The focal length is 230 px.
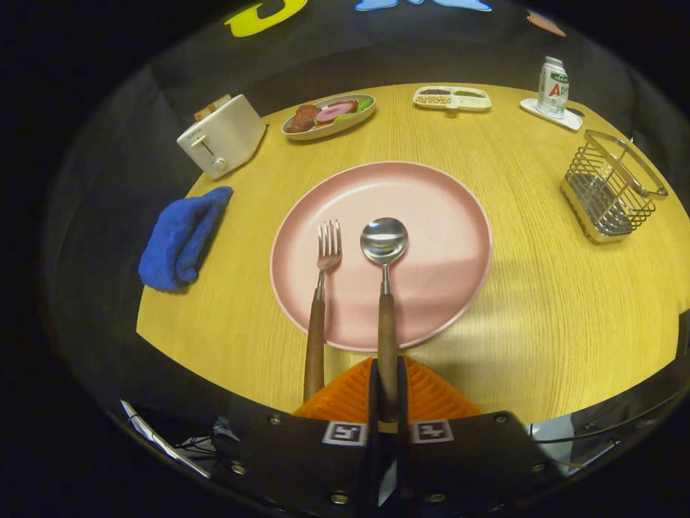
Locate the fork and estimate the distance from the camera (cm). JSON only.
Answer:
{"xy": [319, 309], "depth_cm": 17.3}

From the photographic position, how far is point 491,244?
0.16 metres

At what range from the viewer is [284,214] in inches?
11.65

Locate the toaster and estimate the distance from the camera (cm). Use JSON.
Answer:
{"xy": [221, 135], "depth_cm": 32.5}

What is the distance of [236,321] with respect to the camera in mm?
240

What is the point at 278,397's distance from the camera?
177 millimetres

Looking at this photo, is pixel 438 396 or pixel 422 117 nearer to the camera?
pixel 438 396

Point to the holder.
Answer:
(610, 188)

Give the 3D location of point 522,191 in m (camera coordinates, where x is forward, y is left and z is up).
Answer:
(0.197, -0.198, 0.093)

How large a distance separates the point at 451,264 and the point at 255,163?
0.42 metres

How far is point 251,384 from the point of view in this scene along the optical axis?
0.19m

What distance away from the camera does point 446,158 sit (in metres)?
0.26

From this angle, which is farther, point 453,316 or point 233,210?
point 233,210

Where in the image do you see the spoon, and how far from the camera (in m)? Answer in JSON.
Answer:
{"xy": [384, 288], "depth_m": 0.174}

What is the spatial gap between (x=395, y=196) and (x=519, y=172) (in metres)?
0.17

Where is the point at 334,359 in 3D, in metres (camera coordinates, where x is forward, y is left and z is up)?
(0.183, 0.012, -0.098)

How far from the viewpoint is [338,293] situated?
20.8cm

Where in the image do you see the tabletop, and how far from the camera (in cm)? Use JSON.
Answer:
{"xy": [556, 316], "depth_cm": 12.4}

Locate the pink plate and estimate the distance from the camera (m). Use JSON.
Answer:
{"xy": [456, 216], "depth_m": 0.203}

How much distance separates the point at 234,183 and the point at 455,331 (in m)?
0.46

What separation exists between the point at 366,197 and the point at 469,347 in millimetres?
199

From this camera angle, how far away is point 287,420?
67 mm
